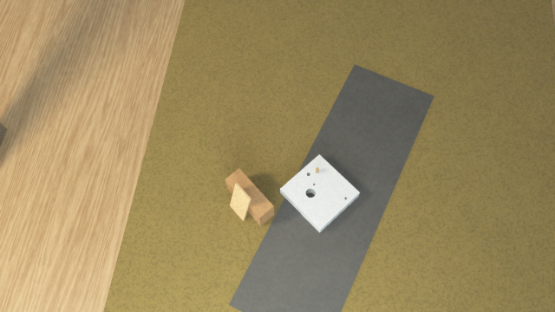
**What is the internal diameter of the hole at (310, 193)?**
Approx. 2.1 cm

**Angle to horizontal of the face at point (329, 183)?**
Approx. 0 deg

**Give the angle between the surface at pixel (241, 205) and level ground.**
Approx. 74 deg

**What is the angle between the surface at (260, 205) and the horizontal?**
Approx. 0 deg

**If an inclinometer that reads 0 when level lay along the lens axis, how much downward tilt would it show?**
Approx. 66 deg

